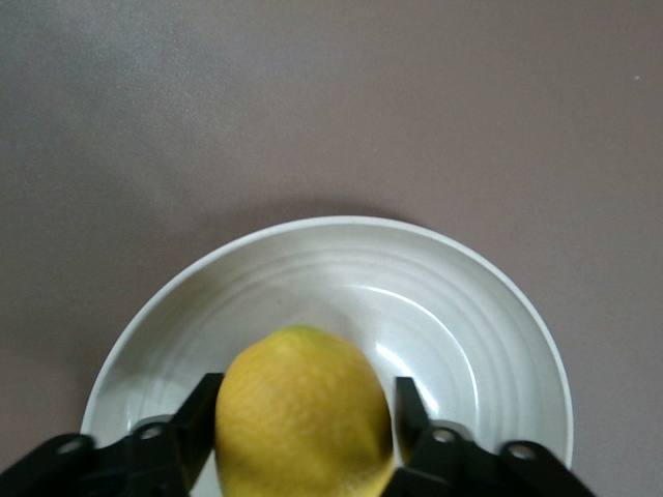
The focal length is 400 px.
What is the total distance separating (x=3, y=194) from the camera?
15.5cm

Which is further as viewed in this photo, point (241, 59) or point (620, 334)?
point (620, 334)

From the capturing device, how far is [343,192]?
0.570 feet

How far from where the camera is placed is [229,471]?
0.397 ft

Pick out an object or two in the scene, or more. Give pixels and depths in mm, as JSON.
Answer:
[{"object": "plate", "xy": [466, 331], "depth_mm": 177}, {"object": "lemon", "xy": [301, 398], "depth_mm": 120}]

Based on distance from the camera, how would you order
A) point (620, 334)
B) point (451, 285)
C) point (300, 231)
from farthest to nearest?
point (620, 334) > point (451, 285) > point (300, 231)

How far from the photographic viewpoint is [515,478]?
0.097m

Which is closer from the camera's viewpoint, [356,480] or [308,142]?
[356,480]

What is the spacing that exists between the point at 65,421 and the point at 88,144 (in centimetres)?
11.5

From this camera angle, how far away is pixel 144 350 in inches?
5.89

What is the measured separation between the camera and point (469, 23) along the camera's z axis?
0.174m

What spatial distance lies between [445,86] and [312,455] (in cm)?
15.5

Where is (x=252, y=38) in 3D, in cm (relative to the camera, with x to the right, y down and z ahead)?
(-3.4, -8.7, 16.2)

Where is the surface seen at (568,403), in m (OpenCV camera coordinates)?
(0.098, 0.063, 0.168)

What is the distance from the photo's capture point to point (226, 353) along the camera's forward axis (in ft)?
0.538

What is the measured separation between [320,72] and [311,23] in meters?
0.020

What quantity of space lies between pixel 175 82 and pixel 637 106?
210 millimetres

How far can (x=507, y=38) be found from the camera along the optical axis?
0.177m
